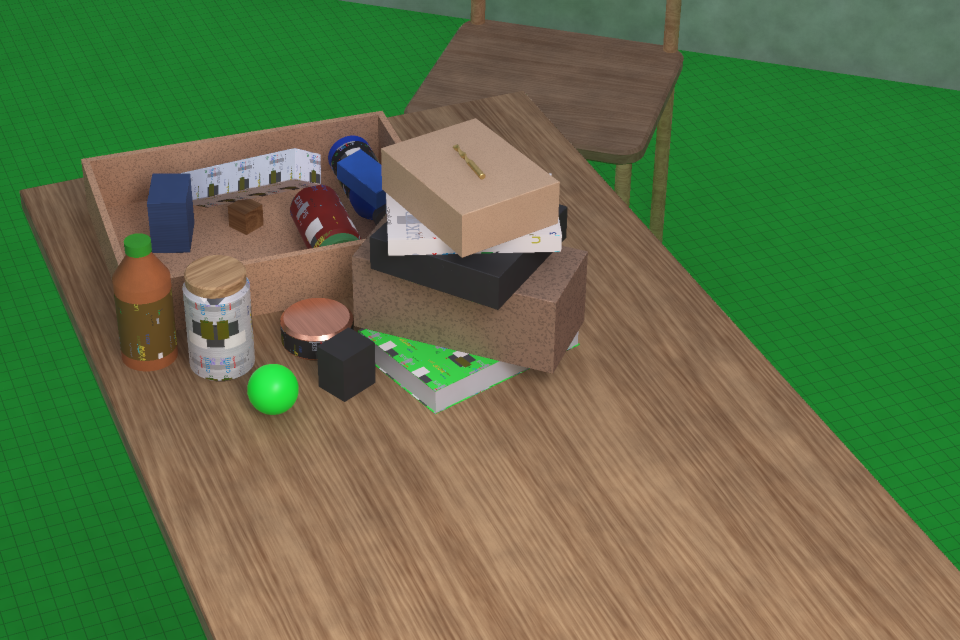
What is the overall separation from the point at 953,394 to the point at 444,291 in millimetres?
1689

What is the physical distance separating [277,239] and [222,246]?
70 mm

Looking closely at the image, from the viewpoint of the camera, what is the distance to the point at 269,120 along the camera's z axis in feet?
14.098

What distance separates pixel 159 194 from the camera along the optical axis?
7.725 feet

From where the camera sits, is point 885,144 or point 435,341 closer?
point 435,341

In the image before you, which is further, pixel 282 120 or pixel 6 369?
pixel 282 120

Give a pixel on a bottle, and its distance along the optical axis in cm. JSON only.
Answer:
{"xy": [144, 307], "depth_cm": 213.7}

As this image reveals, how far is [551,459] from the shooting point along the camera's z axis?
2069mm

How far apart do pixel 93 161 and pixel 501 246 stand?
2.073 ft

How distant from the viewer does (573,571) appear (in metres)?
1.926

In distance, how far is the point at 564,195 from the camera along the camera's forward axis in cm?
250.9

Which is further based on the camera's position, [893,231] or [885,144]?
[885,144]

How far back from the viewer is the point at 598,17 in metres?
4.612

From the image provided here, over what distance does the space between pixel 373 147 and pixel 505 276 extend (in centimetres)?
55.4

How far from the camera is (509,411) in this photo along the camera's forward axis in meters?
2.136

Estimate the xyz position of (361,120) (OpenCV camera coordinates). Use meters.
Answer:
(-0.157, -0.264, 2.522)

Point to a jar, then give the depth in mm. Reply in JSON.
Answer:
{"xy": [218, 318], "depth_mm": 2116}

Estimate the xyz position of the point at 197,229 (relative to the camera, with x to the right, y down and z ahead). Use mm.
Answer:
(-359, -115, 2427)

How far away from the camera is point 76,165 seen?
412.8cm
